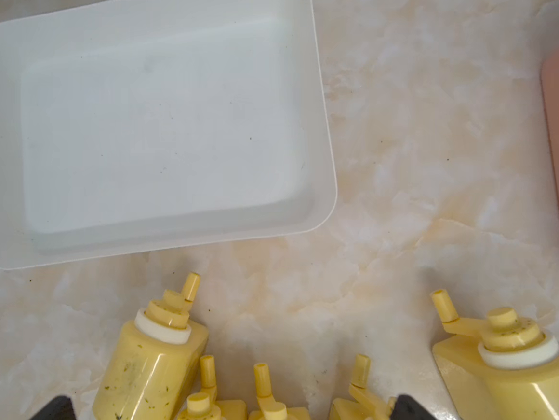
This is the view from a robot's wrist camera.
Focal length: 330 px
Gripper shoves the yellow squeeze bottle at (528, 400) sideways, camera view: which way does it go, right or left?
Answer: right
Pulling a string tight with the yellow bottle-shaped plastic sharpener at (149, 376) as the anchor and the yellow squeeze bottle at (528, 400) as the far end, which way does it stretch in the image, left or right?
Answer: right
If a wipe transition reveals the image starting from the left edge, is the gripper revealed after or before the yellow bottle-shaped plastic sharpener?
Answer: after
